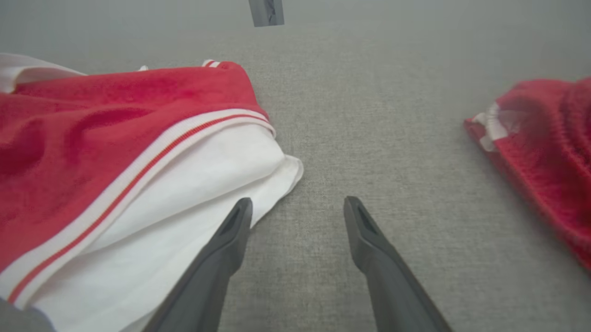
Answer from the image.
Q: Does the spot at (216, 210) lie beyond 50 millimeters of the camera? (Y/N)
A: Y
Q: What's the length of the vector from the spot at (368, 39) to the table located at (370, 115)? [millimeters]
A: Best guess: 122 millimeters.
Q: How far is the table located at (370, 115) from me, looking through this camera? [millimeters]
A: 153 millimeters, roughly.
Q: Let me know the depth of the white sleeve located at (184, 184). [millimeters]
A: The depth is 103 millimeters.
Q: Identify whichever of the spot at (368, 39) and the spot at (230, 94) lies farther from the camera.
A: The spot at (368, 39) is further.
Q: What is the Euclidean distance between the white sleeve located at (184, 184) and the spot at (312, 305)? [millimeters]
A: Roughly 77 millimeters in a straight line.
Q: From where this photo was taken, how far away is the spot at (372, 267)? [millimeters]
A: 76 millimeters from the camera.
